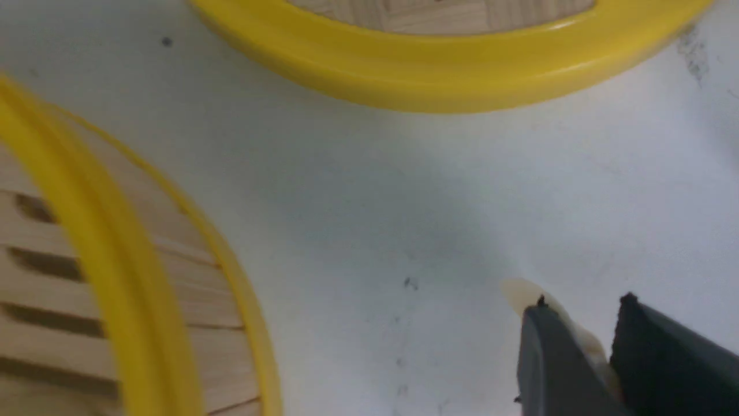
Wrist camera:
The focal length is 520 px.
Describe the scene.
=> Two round, slatted wooden items with yellow rims are partly in view on a pale, marked surface. Dark gripper fingers reach in at the lower right, next to a small cream-coloured object.
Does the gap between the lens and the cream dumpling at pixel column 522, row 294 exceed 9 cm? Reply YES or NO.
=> YES
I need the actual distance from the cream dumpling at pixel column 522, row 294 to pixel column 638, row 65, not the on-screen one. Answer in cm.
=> 8.1 cm
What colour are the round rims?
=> Bright yellow.
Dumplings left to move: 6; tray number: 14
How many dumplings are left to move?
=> There are 6 dumplings left to move.
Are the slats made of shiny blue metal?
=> No, the slats are light brown and look like wood.
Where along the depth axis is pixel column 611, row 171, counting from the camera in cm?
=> 16.1 cm
